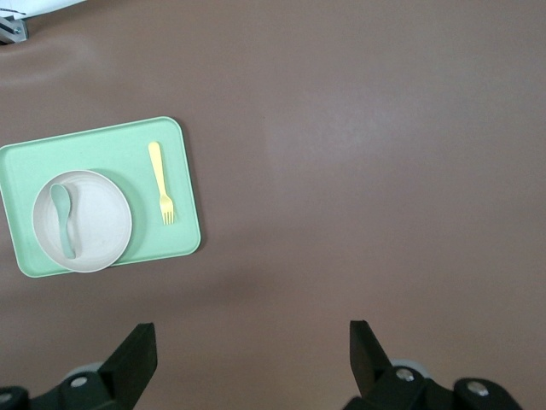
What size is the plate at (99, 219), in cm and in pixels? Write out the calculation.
Physical size ≈ 19.9 cm
Opposite edges: (82, 170), (82, 272)
Size in pixels = 272 − 170 = 102 px
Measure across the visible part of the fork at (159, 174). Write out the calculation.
Physical size ≈ 15.9 cm
Opposite edges: (153, 141), (170, 223)
Size in pixels = √((170 − 153)² + (223 − 141)²) = 84 px
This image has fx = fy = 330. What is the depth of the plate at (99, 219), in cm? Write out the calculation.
Distance from the camera = focal length × physical size / size in pixels = 330 × 19.9 / 102 = 64.4 cm
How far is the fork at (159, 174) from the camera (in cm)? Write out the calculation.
Distance from the camera = focal length × physical size / size in pixels = 330 × 15.9 / 84 = 62.5 cm
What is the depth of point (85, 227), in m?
0.647
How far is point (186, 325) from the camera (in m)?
0.662
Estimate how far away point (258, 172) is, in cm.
62.3
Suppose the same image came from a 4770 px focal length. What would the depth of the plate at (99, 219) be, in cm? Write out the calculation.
Distance from the camera = focal length × physical size / size in pixels = 4770 × 19.9 / 102 = 930.6 cm
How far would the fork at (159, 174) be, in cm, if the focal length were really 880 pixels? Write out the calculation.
Distance from the camera = focal length × physical size / size in pixels = 880 × 15.9 / 84 = 166.6 cm
